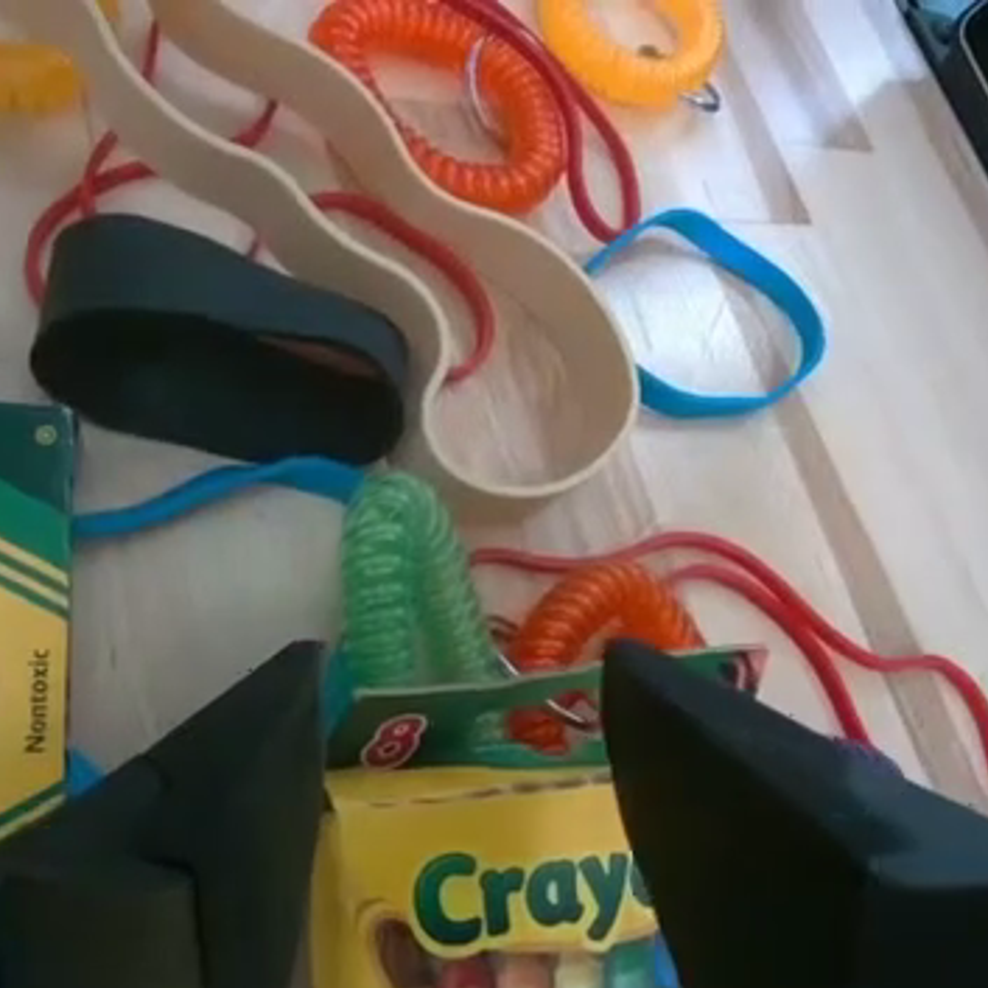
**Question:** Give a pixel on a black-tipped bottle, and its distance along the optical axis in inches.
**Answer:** I'd need a view that shows the black-tipped bottle, and this one doesn't.

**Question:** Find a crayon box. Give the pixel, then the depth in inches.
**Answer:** [527, 838], 4.3 inches

